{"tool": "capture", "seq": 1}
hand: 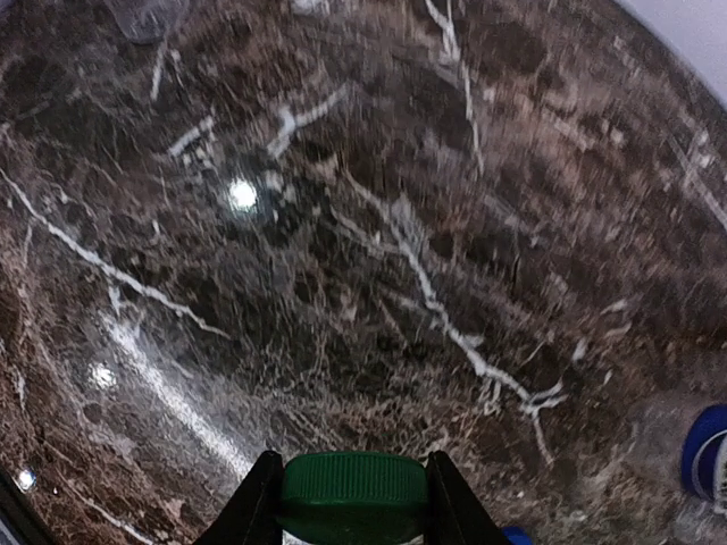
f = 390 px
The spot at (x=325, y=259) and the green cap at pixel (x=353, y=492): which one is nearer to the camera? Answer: The green cap at pixel (x=353, y=492).
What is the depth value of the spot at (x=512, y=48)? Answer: 0.248 meters.
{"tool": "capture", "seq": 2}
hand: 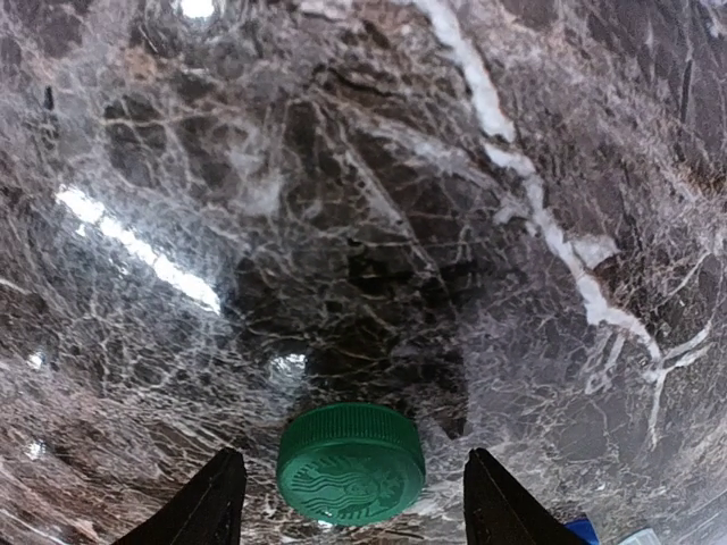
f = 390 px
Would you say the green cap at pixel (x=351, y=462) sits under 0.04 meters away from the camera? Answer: Nope.
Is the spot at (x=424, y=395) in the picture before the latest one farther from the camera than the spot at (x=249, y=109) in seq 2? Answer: Yep.
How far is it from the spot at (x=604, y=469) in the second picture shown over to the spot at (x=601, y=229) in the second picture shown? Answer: 0.101 meters.
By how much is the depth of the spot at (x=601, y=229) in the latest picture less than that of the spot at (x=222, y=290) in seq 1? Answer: 0.148 meters.
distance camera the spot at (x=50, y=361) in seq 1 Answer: 0.219 meters.
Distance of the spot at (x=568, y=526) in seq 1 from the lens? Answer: 0.203 meters.
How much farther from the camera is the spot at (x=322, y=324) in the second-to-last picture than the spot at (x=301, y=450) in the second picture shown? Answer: 0.137 meters.
